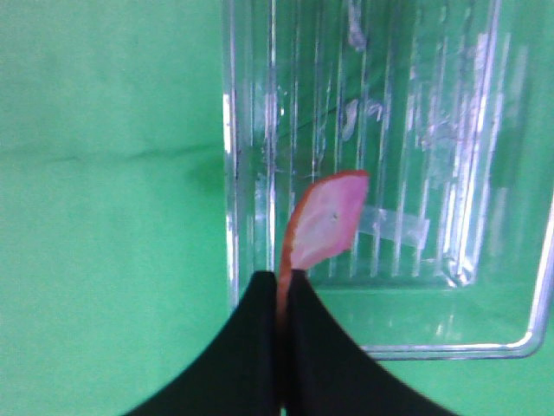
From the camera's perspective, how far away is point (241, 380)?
0.068 m

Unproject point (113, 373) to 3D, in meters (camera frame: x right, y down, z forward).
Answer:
(-0.090, 0.103, 0.240)

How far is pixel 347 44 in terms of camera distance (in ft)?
0.640

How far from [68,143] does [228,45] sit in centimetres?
9.0

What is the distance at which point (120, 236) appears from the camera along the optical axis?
21.9cm

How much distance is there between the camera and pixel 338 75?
0.199 meters

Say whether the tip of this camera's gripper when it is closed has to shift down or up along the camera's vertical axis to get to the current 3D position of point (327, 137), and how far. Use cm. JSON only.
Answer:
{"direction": "up", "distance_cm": 5.7}

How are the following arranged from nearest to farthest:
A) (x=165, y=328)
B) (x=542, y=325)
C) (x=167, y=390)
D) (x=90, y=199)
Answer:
1. (x=167, y=390)
2. (x=542, y=325)
3. (x=90, y=199)
4. (x=165, y=328)

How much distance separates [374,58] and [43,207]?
0.175m

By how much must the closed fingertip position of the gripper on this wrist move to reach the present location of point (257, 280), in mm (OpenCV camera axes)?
(-4, -8, -11)

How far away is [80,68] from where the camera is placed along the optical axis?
196mm

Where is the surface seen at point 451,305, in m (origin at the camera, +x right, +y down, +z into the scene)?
(0.095, 0.063, 0.233)

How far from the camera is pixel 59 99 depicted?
0.200 m

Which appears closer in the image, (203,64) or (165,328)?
(203,64)

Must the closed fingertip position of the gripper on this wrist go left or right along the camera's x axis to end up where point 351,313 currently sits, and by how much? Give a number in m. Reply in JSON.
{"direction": "right", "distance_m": 0.042}

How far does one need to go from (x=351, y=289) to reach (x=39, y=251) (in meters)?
0.163

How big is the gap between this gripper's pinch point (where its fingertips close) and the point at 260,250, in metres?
0.101

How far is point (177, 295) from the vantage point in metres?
0.228

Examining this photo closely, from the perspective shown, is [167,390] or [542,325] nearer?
[167,390]

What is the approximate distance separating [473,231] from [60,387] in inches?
9.45

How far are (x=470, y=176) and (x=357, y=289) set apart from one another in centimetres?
8.1

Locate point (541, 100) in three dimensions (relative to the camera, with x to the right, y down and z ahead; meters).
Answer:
(0.124, -0.041, 0.201)

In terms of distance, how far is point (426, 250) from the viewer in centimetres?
22.3

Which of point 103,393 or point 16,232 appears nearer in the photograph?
point 16,232

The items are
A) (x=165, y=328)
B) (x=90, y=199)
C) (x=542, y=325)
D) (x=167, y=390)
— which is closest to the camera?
(x=167, y=390)

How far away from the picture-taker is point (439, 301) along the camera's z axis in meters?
0.232

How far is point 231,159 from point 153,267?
71 millimetres
